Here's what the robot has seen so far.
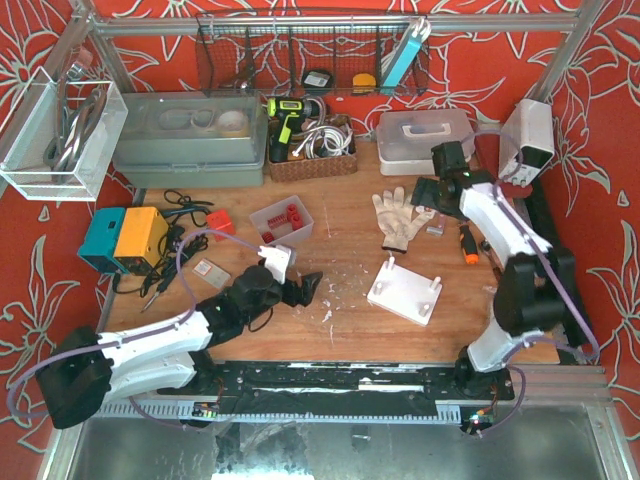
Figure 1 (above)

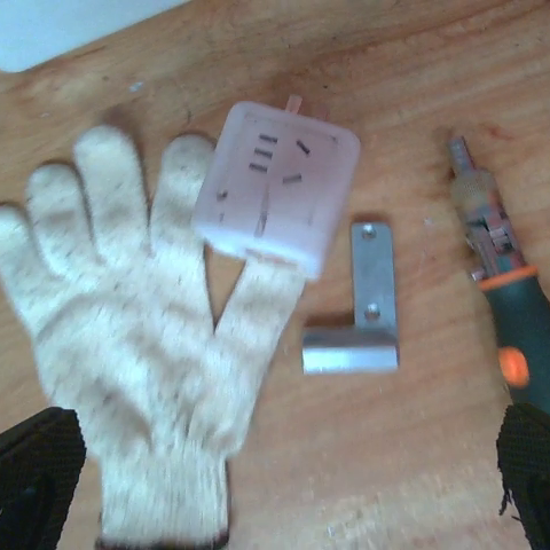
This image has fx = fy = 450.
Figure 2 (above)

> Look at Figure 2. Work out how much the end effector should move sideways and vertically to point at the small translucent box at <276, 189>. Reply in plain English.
Lining up the fingers on the small translucent box at <276, 189> means moving them 0.3 inches to the left and 0.9 inches up.
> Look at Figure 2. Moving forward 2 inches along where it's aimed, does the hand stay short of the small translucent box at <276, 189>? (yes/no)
Yes.
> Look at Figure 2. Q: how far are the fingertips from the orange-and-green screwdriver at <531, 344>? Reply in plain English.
Distance from the claw tips to the orange-and-green screwdriver at <531, 344> is estimated at 5.7 inches.
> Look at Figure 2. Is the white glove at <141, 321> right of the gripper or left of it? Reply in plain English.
The lateral correction needed for the white glove at <141, 321> is to the left.
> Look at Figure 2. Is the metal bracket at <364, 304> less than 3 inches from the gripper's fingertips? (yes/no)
No.
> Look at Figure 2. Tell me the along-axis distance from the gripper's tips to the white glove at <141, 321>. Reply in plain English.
Along the tool axis, the white glove at <141, 321> sits beyond the tool tip by 4.8 inches.
